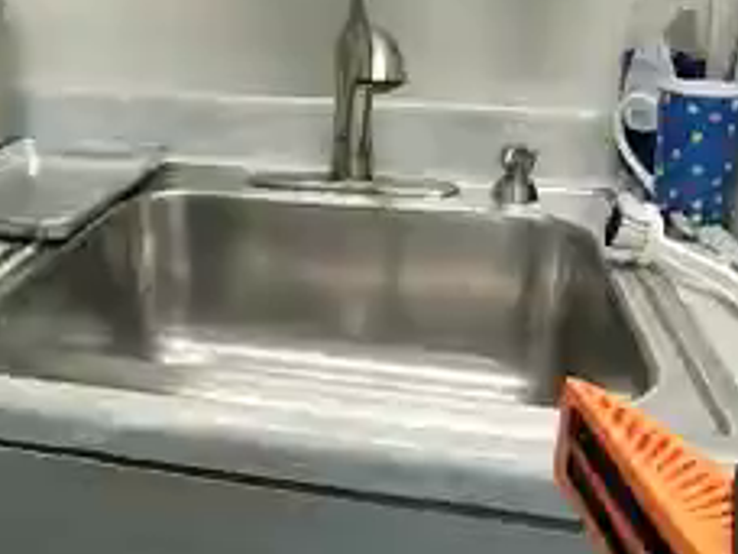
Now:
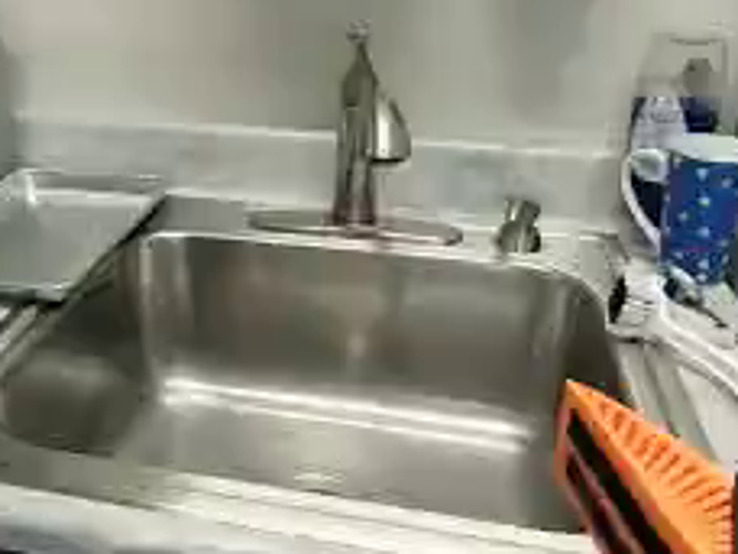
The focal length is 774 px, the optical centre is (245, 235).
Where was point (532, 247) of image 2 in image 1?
[528, 199]
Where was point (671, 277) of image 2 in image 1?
[667, 214]
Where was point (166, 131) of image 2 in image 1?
[166, 100]
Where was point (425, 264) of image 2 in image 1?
[424, 216]
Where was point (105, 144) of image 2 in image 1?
[106, 115]
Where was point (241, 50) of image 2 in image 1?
[240, 17]
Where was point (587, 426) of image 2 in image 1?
on the gripper
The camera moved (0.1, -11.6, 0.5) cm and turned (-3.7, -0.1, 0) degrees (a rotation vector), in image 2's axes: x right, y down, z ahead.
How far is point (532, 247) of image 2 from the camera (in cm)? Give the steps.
Same point in image 1: (528, 199)
Lens distortion: small
With the camera's turn undone = (528, 199) rotated by (3.7, 0.1, 0) degrees = (531, 149)
Shift in y = 149 - 247 = -98 px
Pixels from centre = 149 - 235 = -86 px
Depth = (focal length * move down - pixels from centre * move ahead) / shift = (774 * (-11.6) - (-86) * 0.5) / (-98) = (-8978.4 - (-43)) / (-98) = -8935.4 / (-98) = 91.2 cm
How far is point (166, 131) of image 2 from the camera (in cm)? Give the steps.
Same point in image 1: (166, 100)
Lens distortion: small
With the camera's turn undone = (166, 100) rotated by (3.7, 0.1, 0) degrees = (166, 48)
Shift in y = 48 - 131 = -83 px
Pixels from centre = 48 - 235 = -187 px
Depth = (focal length * move down - pixels from centre * move ahead) / shift = (774 * (-11.6) - (-187) * 0.5) / (-83) = (-8978.4 - (-93.5)) / (-83) = -8884.9 / (-83) = 107.0 cm
